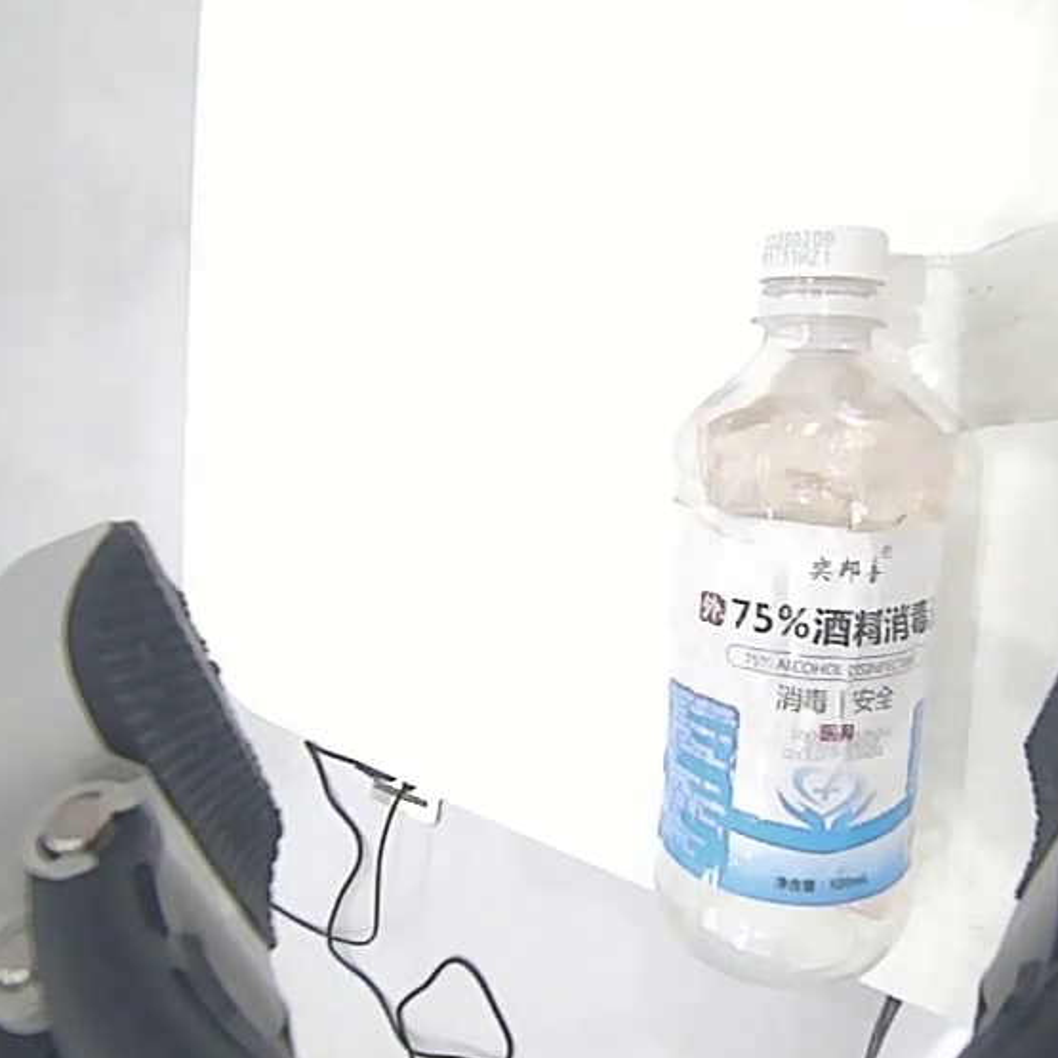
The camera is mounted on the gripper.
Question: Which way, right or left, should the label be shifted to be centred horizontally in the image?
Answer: left

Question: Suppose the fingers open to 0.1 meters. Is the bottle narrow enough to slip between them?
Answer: yes

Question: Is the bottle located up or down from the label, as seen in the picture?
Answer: up

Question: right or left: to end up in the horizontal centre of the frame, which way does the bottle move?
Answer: left

